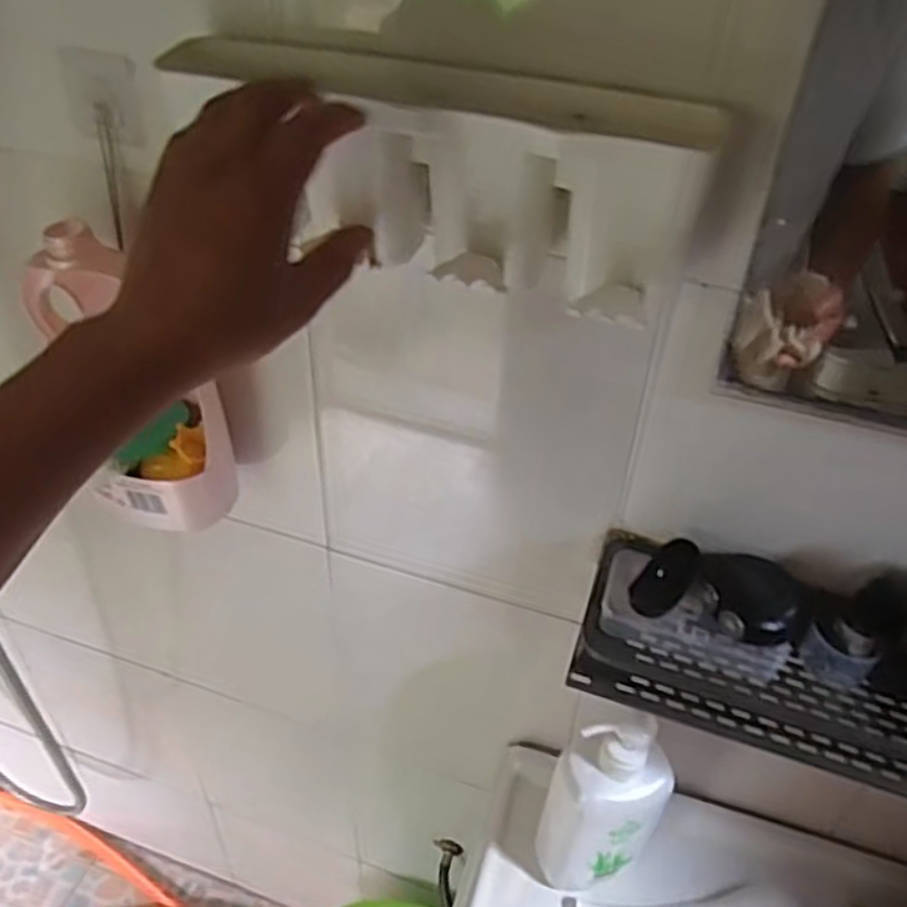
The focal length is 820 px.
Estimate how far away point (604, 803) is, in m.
0.64
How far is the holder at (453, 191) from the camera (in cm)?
45.4
